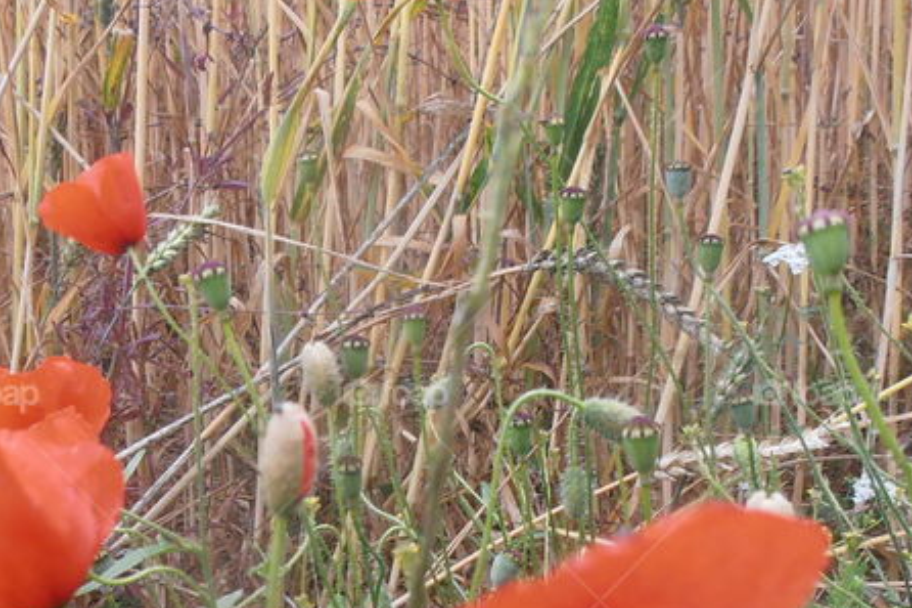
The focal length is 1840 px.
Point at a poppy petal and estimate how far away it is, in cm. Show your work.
Pixel: (710, 570)
Opposite edges: (563, 570), (825, 566)
Apparent span = √((825 − 563)² + (570 − 566)²) = 262 px
Actual span ≈ 3.5 cm
Distance = focal length × actual span / apparent span = 1840 × 3.5 / 262 = 24.6 cm
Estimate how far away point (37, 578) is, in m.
0.295
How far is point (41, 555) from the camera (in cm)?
29.3
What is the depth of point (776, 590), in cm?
25.0
